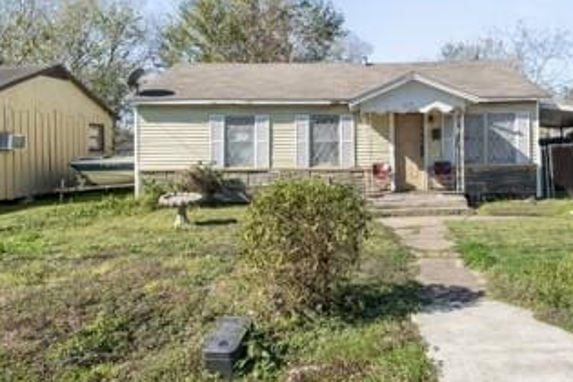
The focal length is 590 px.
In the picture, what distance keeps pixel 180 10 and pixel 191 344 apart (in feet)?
97.9

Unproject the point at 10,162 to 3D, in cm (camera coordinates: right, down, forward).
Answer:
(-747, -85, 1776)

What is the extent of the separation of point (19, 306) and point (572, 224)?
9220 millimetres

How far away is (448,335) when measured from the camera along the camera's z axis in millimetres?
5165

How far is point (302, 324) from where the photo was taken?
18.3 feet

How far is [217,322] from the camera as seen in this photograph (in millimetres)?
5588

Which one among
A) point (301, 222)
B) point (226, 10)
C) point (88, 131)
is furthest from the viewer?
point (226, 10)

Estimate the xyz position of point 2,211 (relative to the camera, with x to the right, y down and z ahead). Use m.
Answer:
(-6.85, 0.45, 16.01)

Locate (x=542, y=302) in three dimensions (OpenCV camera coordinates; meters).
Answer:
(2.66, 1.17, 5.89)

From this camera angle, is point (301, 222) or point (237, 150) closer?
point (301, 222)

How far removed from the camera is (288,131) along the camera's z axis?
15.8 metres

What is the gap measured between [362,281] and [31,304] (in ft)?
11.4

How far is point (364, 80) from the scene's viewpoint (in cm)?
1693

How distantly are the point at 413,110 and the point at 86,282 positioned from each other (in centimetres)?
938

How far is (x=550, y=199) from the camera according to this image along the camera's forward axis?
50.2 ft

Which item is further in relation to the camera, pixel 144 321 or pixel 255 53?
pixel 255 53

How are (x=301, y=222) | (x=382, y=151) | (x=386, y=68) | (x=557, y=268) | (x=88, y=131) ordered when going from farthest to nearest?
1. (x=88, y=131)
2. (x=386, y=68)
3. (x=382, y=151)
4. (x=557, y=268)
5. (x=301, y=222)

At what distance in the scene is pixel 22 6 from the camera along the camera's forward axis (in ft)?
114

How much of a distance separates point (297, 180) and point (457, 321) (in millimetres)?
2060

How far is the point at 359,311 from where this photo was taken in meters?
5.87

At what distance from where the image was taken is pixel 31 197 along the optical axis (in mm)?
18535

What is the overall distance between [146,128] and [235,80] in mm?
2794
